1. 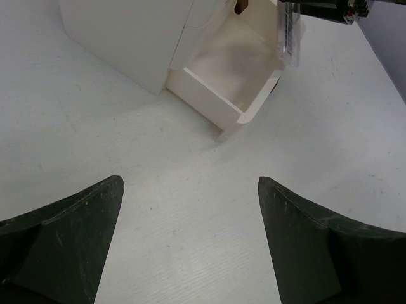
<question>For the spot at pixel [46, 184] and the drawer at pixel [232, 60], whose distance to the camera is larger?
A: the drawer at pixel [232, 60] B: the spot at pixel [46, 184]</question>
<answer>A</answer>
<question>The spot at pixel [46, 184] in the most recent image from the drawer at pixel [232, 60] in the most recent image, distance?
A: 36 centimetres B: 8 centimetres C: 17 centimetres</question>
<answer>A</answer>
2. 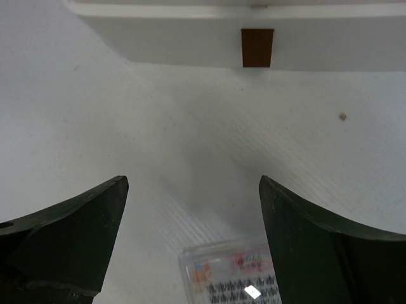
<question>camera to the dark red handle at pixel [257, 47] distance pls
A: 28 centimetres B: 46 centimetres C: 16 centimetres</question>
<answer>C</answer>
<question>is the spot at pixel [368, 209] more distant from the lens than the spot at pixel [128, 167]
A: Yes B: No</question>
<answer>B</answer>
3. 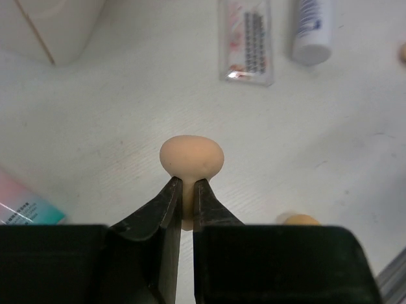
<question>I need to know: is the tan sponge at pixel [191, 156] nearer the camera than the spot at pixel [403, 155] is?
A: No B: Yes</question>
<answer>B</answer>
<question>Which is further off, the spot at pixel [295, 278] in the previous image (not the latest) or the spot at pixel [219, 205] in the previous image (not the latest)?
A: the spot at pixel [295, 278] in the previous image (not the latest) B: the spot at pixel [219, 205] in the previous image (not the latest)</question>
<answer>B</answer>
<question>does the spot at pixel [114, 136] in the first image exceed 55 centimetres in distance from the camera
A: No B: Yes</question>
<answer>A</answer>
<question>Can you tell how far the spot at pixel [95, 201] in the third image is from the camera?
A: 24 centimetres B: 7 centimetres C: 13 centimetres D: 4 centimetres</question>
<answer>A</answer>
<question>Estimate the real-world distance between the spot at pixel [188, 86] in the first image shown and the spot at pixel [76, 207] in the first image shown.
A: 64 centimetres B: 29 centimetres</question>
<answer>B</answer>
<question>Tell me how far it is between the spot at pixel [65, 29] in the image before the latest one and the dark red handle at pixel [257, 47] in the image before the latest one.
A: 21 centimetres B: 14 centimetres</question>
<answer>A</answer>
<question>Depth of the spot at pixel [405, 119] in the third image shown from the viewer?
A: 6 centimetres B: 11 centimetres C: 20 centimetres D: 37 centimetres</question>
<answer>D</answer>
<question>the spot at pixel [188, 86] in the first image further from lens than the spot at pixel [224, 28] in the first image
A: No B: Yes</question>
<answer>A</answer>
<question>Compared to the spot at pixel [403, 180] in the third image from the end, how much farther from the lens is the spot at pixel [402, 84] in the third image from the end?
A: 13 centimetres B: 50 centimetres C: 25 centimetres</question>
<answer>A</answer>
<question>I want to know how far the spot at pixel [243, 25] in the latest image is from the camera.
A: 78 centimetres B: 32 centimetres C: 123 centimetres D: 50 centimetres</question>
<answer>B</answer>
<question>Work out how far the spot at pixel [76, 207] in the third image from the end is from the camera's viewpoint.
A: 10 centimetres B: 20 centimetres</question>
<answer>A</answer>
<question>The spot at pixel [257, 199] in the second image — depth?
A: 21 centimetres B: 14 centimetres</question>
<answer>A</answer>
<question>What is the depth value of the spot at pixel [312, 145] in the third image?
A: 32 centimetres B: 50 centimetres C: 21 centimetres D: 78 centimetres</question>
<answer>A</answer>
